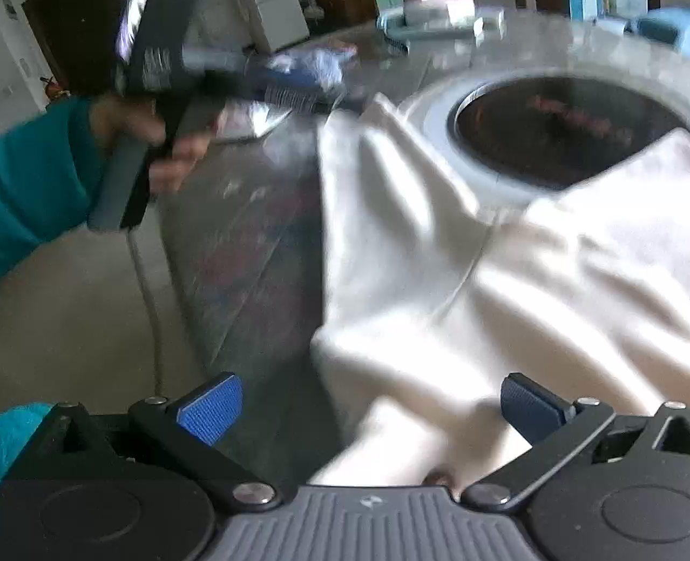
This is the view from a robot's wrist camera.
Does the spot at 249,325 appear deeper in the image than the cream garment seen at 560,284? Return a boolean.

true

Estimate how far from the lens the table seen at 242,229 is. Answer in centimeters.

Close to 28.7 centimetres.

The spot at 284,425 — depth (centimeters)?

Roughly 17.2 centimetres.

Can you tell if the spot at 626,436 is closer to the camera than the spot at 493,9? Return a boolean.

true

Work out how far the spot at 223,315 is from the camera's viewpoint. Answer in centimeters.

I'd estimate 23.1 centimetres.

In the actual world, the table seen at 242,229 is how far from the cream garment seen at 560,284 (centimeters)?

approx 21.7 centimetres

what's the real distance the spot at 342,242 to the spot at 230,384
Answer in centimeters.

They're about 13.7 centimetres apart.

